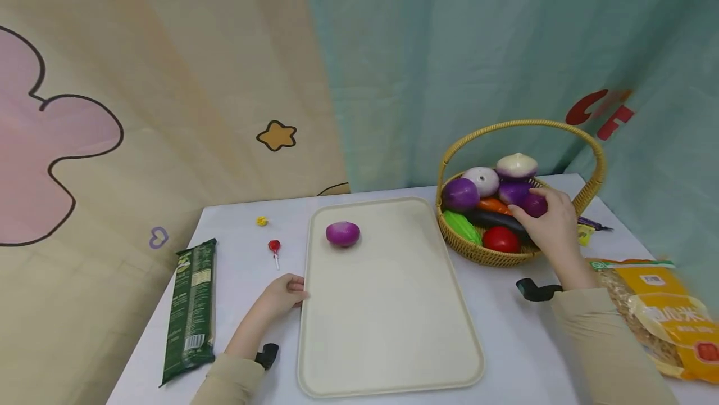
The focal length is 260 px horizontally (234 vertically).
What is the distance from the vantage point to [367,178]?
68.7 centimetres

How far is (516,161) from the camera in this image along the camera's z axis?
538mm

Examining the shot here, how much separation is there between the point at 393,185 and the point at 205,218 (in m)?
0.52

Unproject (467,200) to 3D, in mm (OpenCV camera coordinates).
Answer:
(212, -5, 525)

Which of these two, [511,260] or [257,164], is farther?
[257,164]

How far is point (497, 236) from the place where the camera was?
1.698 feet

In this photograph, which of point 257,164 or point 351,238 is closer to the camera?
point 351,238

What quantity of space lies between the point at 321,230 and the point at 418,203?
0.26m

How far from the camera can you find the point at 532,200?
0.51 m

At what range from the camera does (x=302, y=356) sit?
44.4 centimetres

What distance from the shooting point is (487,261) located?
49.6 centimetres

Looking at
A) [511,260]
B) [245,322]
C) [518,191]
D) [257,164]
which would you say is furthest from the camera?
[257,164]

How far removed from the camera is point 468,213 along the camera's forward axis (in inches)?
22.26

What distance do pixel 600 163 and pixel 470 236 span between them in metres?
0.23

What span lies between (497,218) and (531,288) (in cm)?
16.6

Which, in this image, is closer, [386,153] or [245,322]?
[245,322]

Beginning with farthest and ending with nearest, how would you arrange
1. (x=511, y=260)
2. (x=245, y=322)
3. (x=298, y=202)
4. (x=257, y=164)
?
(x=298, y=202), (x=257, y=164), (x=511, y=260), (x=245, y=322)

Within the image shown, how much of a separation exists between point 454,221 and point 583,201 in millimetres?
217

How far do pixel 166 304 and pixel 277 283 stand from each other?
0.26 m

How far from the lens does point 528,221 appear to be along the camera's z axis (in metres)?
0.42

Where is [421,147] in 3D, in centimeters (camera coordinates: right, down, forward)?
(13.8, -14.1, 60.7)

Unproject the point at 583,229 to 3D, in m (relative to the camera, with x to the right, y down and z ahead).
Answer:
(0.463, 0.061, 0.545)

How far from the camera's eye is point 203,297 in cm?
52.1
